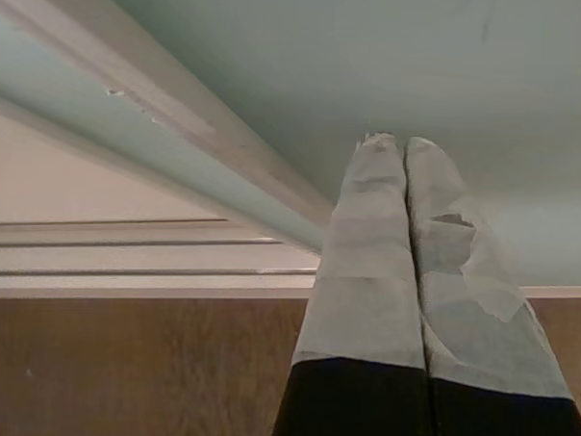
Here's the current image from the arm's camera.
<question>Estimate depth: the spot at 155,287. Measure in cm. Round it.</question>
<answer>It's about 89 cm away.</answer>
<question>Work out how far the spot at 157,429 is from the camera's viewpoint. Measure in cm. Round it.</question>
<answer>Depth: 92 cm.</answer>
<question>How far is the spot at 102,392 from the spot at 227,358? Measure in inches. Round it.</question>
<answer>8 in or so.</answer>
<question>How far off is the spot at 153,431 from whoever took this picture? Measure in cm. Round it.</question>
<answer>92 cm or so.</answer>
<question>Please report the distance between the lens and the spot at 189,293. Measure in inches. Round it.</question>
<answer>35 in.</answer>
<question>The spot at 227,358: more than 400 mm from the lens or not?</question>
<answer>yes</answer>
